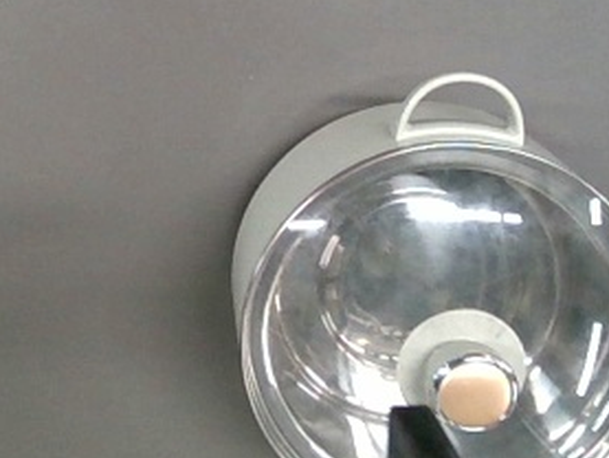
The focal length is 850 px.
Q: Let me know the depth of the white pot near (x=436, y=320).
(a) 28.2 cm
(b) 48.8 cm
A: (b) 48.8 cm
Q: Can you tell how far the spot at (x=209, y=203) is from the camera?
(a) 29.6 cm
(b) 61.6 cm
(c) 42.7 cm
A: (b) 61.6 cm
Q: Please tell me the depth of the spot at (x=216, y=27) as seen from the camera.
(a) 88.3 cm
(b) 37.7 cm
(c) 57.7 cm
A: (c) 57.7 cm
